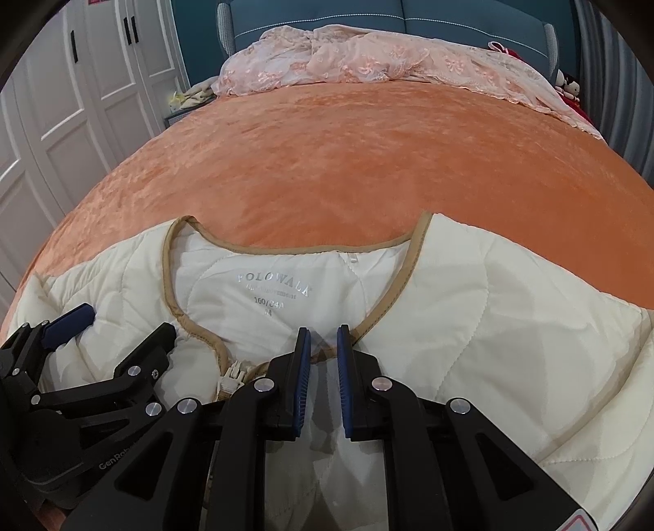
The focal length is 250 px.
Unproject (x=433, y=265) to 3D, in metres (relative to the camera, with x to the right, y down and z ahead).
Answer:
(0.049, -0.004, 0.110)

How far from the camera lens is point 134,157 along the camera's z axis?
405 millimetres

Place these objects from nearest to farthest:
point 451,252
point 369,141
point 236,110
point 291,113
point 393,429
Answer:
point 393,429
point 451,252
point 369,141
point 291,113
point 236,110

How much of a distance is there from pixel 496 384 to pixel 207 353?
0.426 feet

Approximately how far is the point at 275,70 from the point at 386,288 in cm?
93.6

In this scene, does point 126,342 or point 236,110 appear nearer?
point 126,342

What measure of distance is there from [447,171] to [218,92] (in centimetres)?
107.5

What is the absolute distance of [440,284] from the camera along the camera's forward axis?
0.343 ft

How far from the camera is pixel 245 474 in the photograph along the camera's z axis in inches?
1.58

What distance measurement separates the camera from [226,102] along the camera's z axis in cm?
63.8

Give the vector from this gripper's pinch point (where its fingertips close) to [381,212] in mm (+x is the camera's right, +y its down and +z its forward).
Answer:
(35, -78, 34)

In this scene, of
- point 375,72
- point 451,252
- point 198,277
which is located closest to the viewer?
point 451,252

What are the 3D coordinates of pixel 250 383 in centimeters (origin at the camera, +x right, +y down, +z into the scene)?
(-2.5, 3.6, 7.5)

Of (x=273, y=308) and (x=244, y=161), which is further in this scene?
(x=244, y=161)

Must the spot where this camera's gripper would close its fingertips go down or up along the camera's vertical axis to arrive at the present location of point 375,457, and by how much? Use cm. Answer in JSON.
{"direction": "down", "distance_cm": 3.1}

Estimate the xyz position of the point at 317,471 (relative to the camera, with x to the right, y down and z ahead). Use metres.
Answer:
(-0.004, 0.074, 0.073)

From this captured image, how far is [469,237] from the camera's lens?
110 millimetres

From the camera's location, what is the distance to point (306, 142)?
263mm

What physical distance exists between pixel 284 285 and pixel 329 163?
0.14 meters

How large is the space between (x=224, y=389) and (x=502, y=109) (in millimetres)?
749

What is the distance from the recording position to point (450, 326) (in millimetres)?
95

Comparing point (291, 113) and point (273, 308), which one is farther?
point (291, 113)

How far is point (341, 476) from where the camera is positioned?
7.1 cm

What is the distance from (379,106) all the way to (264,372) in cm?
43.9

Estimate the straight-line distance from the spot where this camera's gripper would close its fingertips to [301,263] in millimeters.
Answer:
45

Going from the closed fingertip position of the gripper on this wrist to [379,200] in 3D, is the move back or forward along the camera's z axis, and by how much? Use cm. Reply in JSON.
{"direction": "forward", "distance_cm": 4.3}

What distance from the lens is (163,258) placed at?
0.14 meters
